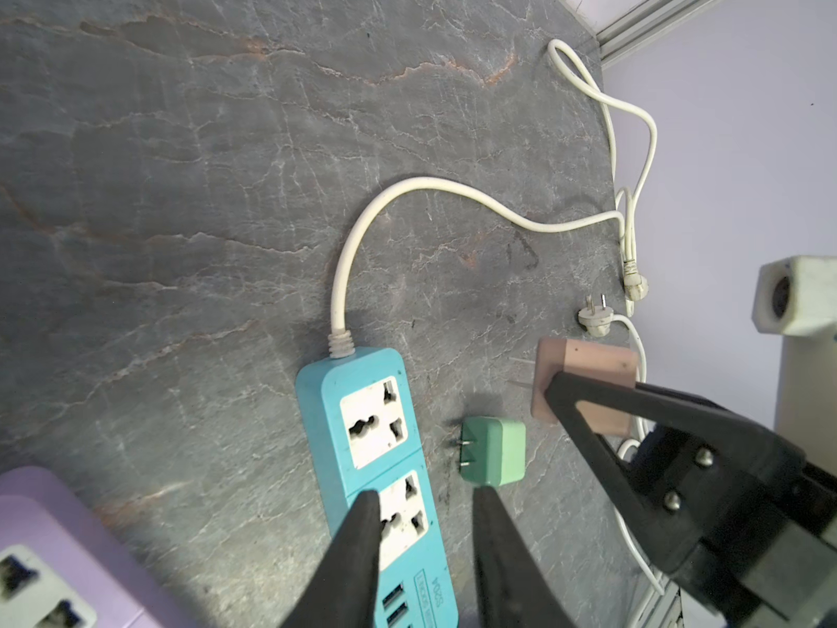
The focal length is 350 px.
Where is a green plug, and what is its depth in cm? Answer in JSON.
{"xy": [492, 452], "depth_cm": 23.9}
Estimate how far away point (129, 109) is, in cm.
15.0
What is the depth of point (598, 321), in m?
0.362
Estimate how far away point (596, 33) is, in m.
0.525
